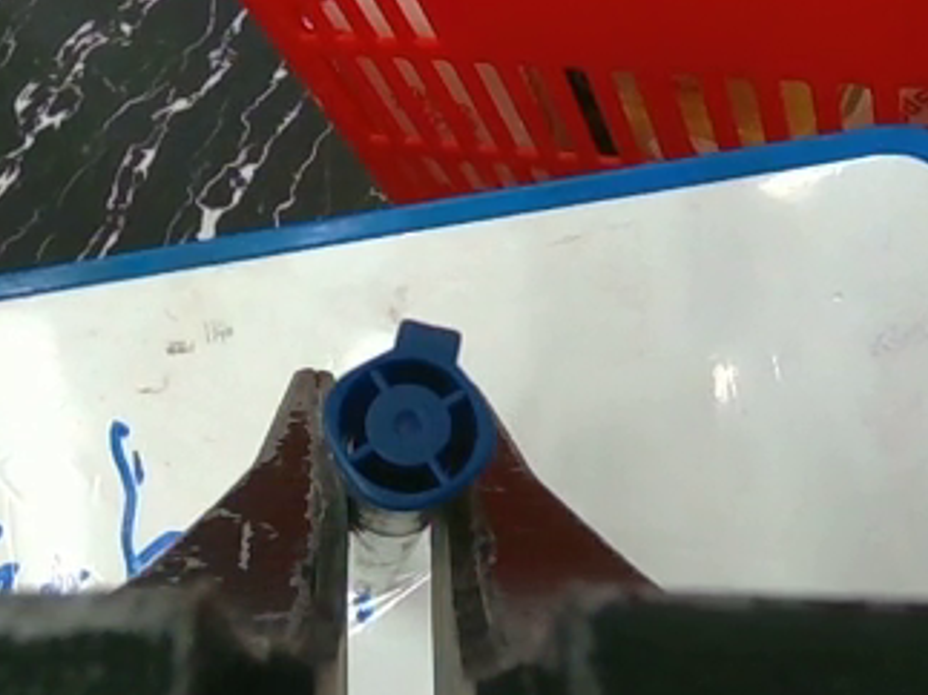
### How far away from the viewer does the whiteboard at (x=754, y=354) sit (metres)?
0.221 metres

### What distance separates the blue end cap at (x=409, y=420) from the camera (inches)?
3.9 inches

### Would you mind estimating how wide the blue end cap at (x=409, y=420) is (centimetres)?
1.4 centimetres

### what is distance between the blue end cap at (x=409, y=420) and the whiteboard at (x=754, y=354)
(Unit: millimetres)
139 millimetres

